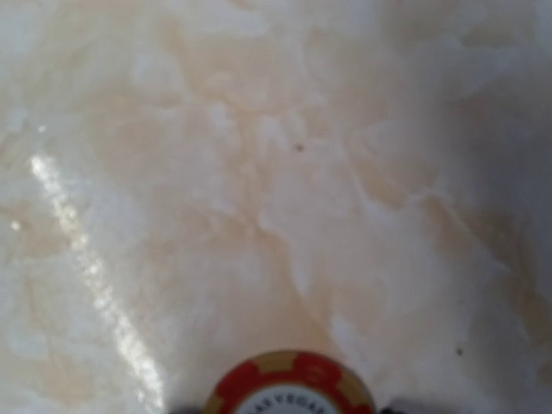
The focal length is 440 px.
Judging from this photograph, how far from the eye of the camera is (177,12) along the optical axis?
0.097m

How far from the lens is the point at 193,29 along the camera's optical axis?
9.7cm

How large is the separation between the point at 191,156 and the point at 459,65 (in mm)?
65

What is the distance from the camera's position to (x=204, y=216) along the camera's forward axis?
0.096m

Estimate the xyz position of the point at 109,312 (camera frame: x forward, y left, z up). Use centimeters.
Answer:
(9.6, 3.7, -2.4)

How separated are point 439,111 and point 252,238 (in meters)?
0.051

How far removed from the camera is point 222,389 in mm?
94

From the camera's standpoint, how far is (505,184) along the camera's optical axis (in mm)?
95

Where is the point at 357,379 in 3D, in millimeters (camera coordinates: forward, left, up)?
(95, -19, -39)

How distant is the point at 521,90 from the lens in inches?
3.75

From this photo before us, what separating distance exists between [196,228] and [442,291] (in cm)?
5.7

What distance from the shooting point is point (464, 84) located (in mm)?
96

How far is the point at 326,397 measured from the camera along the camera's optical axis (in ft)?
0.300

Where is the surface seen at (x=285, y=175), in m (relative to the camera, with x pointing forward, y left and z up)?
(0.096, -0.003, 0.007)

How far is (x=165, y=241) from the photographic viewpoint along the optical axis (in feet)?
0.316

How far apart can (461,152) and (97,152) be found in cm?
8.4

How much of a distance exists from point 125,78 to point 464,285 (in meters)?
0.091
